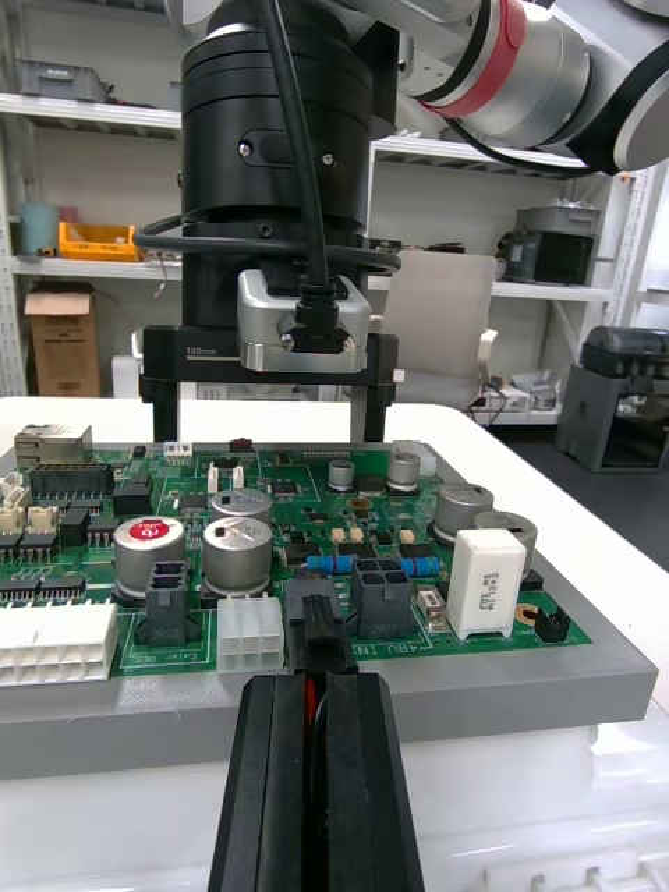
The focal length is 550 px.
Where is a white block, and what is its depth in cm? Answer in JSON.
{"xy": [487, 577], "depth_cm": 13.2}
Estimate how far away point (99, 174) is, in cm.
255.9
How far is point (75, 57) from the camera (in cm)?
239.8
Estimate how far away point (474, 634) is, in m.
0.139
